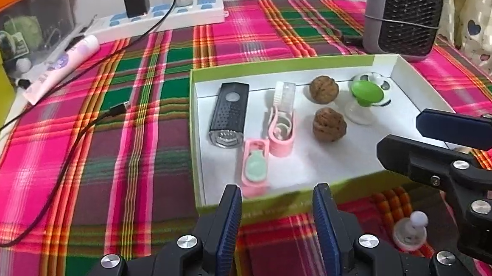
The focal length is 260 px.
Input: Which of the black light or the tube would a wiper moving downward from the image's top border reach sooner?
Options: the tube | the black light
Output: the tube
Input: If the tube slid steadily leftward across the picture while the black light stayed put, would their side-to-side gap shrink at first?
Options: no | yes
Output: no
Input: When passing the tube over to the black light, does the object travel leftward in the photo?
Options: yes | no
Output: no
